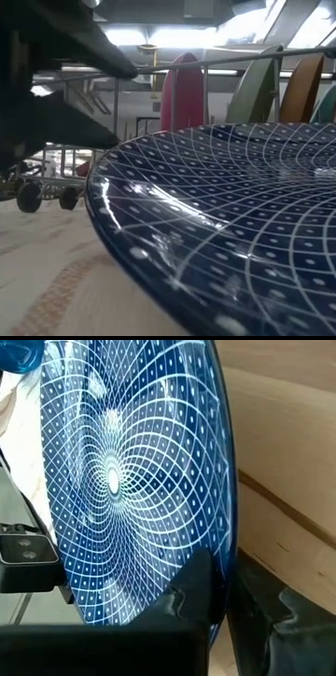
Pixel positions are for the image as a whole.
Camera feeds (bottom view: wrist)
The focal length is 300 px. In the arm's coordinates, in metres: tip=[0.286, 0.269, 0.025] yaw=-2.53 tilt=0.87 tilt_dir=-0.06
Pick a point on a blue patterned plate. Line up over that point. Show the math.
Blue patterned plate: pixel (118, 470)
Where the gripper would land: (273, 555)
Error right in the picture ~ -0.085 m
Error up in the picture ~ 0.049 m
Picture right, in the arm's axes = (cos(yaw), sin(yaw)) = (cos(-2.53), sin(-2.53)) = (-0.819, -0.574)
Picture up, in the arm's axes = (-sin(yaw), cos(yaw)) = (0.574, -0.819)
Move = error right * picture right + error up * picture up = -0.085 * (-0.819, -0.574) + 0.049 * (0.574, -0.819) = (0.098, 0.009) m
Target = tip + move = (0.286, 0.269) + (0.098, 0.009) = (0.384, 0.278) m
Length of the move = sqrt(0.098**2 + 0.009**2) = 0.098 m
Lined up already (within 0.02 m)? 0.098 >= 0.02, so no
